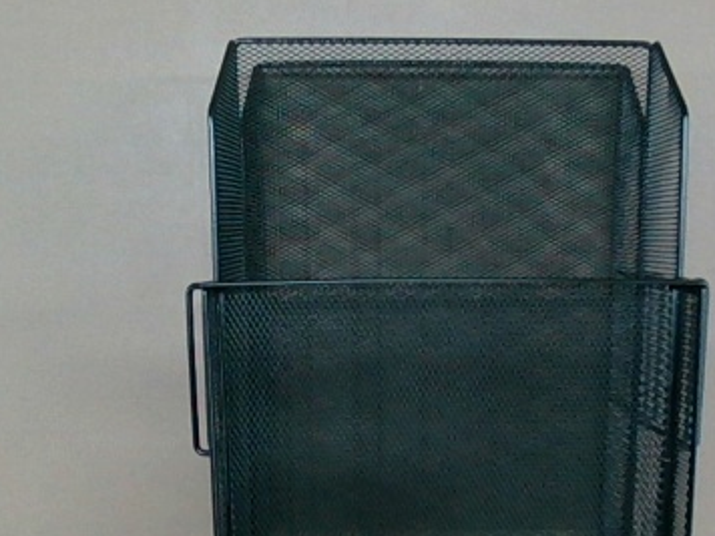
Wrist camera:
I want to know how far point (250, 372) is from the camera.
416 millimeters

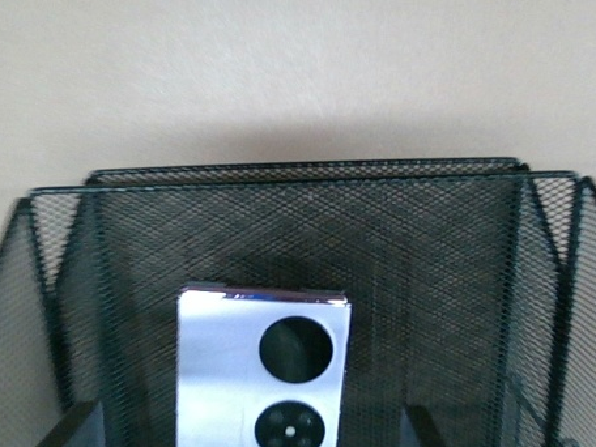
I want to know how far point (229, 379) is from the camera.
220 millimeters

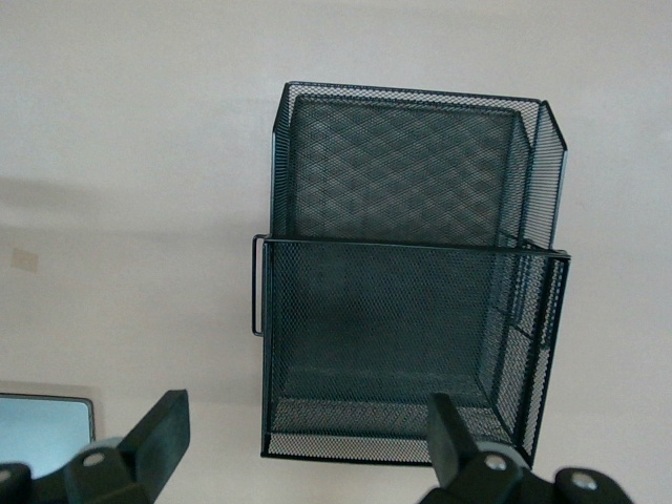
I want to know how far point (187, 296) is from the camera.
486 millimeters

